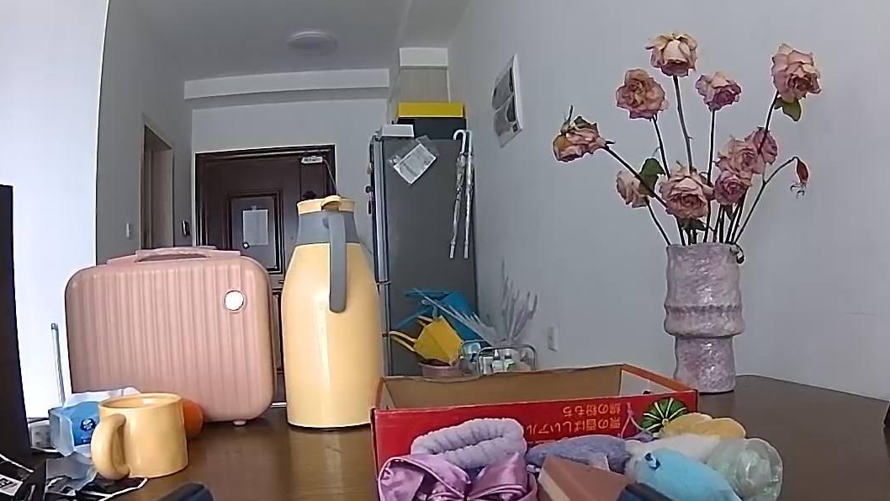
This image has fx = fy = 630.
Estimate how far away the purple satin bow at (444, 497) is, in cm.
44.8
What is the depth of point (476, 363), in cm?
262.9
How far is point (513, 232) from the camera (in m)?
2.817
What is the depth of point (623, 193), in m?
1.015
